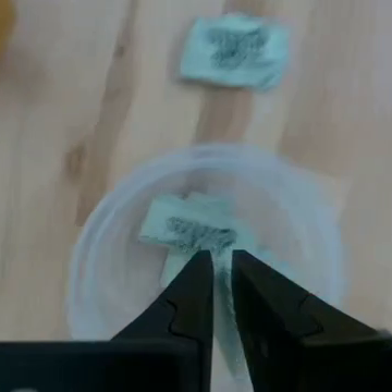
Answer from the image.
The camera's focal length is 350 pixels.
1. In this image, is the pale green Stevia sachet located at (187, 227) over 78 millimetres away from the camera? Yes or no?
yes
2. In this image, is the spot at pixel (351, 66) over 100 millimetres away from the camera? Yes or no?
yes
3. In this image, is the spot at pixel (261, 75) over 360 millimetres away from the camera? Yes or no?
no
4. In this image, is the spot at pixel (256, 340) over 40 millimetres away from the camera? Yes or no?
yes
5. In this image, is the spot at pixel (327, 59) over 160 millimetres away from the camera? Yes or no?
yes
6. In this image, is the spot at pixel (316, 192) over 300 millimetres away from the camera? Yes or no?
no
